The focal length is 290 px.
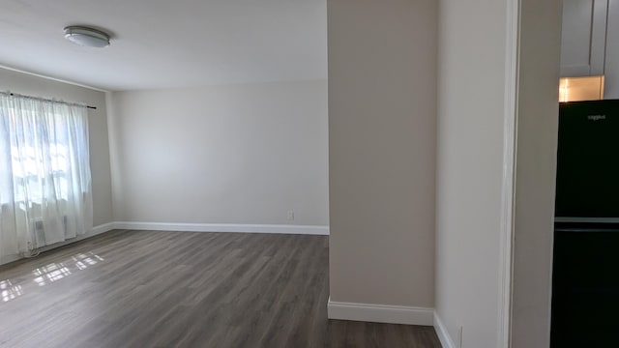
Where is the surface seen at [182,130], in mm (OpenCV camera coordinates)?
(-2187, -757, 5043)

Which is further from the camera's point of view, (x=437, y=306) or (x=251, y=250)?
(x=251, y=250)

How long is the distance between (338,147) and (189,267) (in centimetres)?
245

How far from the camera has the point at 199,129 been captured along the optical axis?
16.4 feet

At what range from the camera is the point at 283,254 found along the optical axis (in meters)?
3.87

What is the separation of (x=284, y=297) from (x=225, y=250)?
64.7 inches

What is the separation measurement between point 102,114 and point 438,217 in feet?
18.6

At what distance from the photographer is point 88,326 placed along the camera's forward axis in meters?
2.29

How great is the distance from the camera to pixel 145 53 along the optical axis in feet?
10.6

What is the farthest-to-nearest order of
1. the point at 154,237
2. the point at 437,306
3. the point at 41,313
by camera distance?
the point at 154,237 → the point at 41,313 → the point at 437,306

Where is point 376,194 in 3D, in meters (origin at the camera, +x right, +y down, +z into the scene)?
(0.50, 0.16, 2.19)

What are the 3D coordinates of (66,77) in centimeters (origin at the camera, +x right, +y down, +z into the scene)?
(-351, -139, 424)

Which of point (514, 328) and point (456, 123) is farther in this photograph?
point (456, 123)

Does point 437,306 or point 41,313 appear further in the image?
point 41,313

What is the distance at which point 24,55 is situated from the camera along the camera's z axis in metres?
3.26

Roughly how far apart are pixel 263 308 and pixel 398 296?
1.13 metres

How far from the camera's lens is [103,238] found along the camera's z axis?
15.8 feet

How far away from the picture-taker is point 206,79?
176 inches

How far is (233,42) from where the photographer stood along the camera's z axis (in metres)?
2.94

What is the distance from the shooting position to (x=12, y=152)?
12.1 ft

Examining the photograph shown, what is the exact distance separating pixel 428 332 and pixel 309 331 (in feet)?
2.83

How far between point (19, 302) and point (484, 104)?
4.01 metres

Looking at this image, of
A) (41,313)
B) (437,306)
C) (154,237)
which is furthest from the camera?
(154,237)
